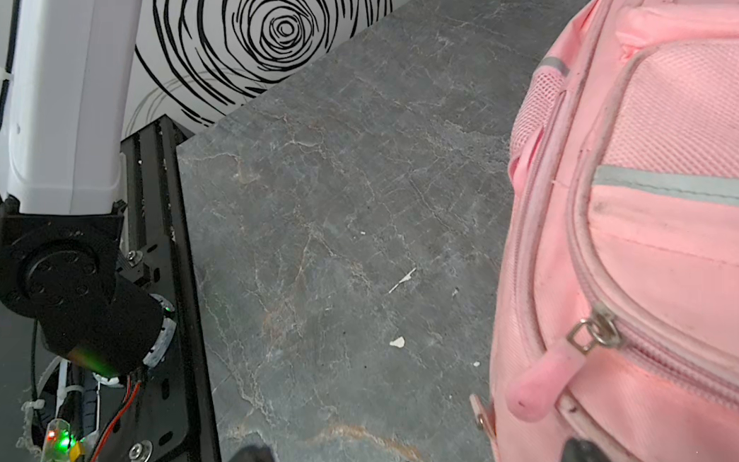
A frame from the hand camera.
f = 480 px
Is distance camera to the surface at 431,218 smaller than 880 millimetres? Yes
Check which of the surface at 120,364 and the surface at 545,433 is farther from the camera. The surface at 120,364
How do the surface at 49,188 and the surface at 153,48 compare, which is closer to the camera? The surface at 49,188
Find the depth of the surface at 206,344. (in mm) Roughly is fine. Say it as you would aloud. Three hundred ninety-five millimetres
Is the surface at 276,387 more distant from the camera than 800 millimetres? No
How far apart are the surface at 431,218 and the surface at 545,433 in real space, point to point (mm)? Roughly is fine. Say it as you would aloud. Two hundred thirty-one millimetres
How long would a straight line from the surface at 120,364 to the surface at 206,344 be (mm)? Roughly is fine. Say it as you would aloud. Fifty-eight millimetres
